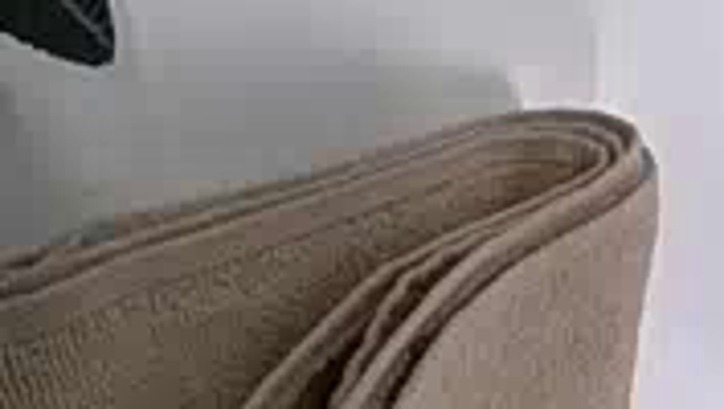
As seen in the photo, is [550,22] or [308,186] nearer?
[308,186]

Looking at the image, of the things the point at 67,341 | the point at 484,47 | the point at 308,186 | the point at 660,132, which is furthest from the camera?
the point at 660,132

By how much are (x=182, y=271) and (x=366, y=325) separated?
4.5cm

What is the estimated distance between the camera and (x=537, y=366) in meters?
0.242

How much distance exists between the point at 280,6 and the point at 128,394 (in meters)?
0.102

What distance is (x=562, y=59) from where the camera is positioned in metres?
0.295

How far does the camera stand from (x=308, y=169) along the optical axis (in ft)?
0.816

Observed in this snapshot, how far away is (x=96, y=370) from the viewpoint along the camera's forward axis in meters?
0.208

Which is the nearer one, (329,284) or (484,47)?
(329,284)

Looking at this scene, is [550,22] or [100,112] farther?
[550,22]

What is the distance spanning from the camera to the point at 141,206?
225 mm

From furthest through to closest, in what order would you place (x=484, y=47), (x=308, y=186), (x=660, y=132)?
(x=660, y=132), (x=484, y=47), (x=308, y=186)

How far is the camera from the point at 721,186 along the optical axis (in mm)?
377

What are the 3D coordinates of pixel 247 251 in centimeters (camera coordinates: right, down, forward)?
(-2.7, 1.2, 22.0)

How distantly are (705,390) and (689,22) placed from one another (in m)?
0.199

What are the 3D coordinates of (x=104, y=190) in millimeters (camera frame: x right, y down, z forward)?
(-60, -3, 218)

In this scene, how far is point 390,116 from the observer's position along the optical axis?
0.260 metres

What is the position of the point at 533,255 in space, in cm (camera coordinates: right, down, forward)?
(4.4, 1.3, 22.3)

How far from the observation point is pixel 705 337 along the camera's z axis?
0.412 metres

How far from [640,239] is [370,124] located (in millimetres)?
84

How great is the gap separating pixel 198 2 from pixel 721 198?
0.259m

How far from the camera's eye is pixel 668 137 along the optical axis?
1.124ft

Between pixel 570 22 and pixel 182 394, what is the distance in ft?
0.561
